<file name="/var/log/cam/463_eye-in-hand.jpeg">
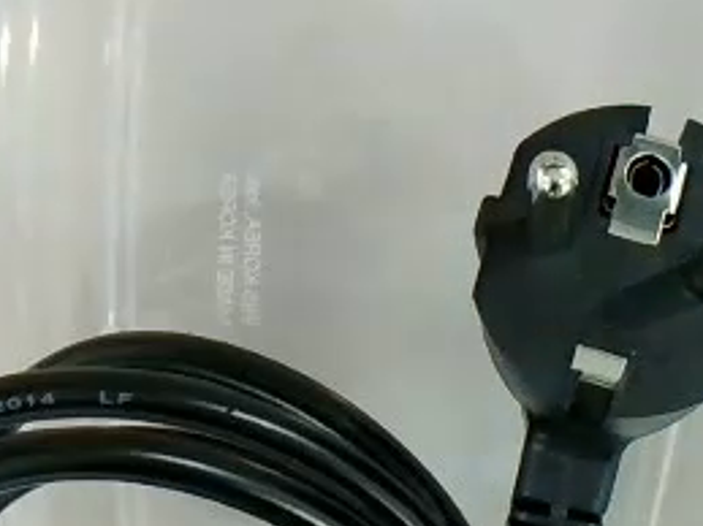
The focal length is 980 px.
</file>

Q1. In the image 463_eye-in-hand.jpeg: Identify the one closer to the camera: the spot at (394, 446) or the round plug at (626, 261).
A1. round plug at (626, 261)

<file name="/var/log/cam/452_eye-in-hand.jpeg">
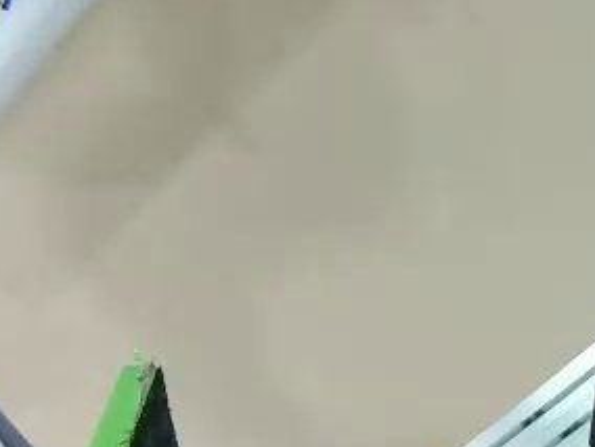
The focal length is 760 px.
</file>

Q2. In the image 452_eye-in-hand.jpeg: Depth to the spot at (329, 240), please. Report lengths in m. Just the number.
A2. 0.443

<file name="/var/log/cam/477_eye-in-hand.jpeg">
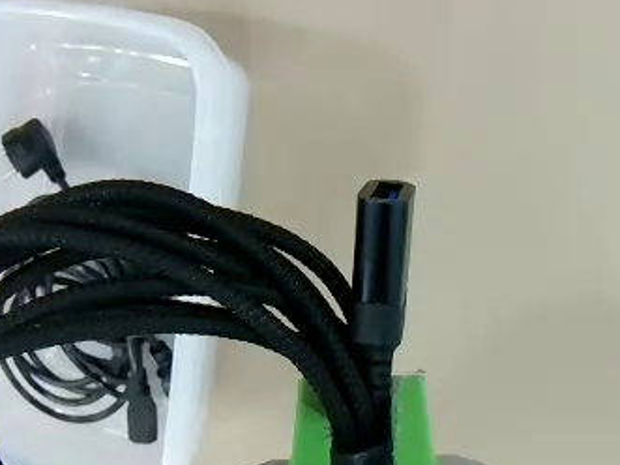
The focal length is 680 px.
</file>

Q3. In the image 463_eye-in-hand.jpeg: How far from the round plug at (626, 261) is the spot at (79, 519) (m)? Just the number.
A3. 0.147

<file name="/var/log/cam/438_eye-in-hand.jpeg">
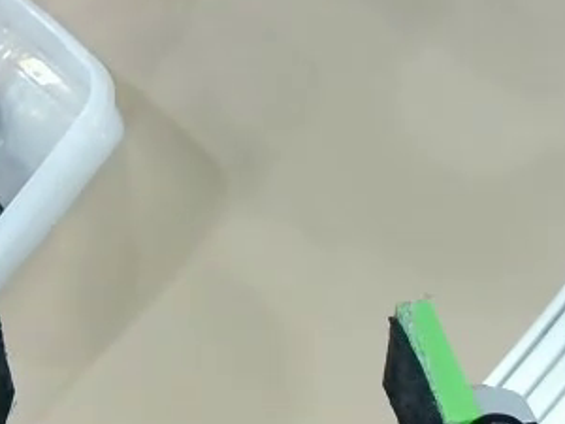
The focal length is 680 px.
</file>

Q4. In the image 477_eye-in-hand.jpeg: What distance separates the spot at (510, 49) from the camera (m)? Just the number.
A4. 0.390

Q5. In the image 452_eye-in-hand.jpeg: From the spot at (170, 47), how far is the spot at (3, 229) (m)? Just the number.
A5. 0.171

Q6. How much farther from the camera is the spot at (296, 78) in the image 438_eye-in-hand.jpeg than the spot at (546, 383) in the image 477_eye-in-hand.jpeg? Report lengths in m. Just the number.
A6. 0.139

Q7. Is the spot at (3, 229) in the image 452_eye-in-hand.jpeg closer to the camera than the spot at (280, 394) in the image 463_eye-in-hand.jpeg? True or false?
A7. False

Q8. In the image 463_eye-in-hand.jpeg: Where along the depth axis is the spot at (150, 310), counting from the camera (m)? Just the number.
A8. 0.198

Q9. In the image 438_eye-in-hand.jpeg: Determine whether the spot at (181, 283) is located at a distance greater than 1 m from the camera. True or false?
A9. False

